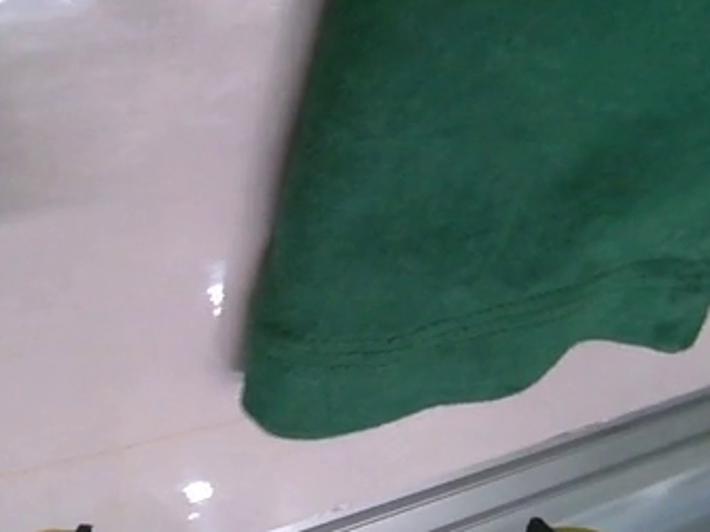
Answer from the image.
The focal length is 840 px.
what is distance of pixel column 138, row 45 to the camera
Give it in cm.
10.0
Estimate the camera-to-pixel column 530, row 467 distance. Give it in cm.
26.7
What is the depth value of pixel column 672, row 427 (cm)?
29.9
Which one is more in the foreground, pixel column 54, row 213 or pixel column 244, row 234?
pixel column 54, row 213
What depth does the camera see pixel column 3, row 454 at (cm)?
14.2
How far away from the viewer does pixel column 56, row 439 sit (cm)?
14.6
